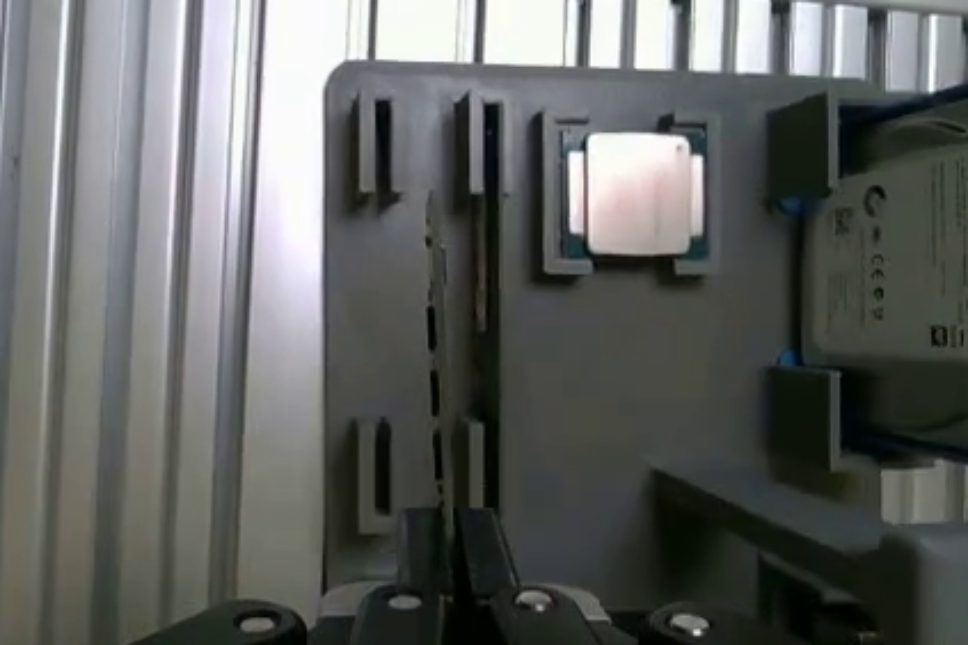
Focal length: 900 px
Input: Tell me how wide the square silver processor seen at column 637, row 184 is. Use m.
Output: 0.049 m
Input: How far off is the square silver processor seen at column 637, row 184 from whoever took this picture? Use m.
Output: 0.313 m
